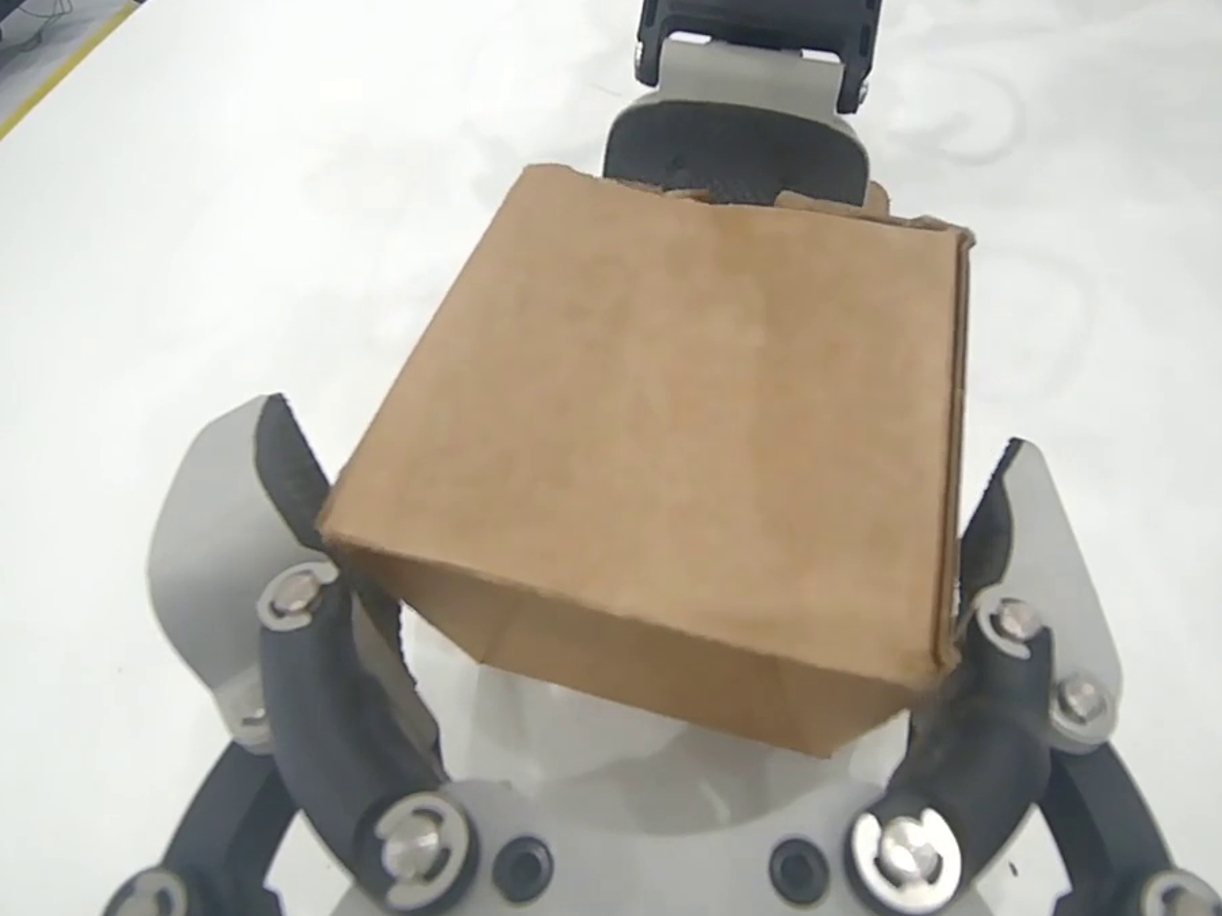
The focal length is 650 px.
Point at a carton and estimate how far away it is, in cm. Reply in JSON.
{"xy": [669, 434], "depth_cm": 9.0}
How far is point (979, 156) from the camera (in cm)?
24.9
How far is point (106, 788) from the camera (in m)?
0.14
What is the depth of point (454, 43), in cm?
30.8
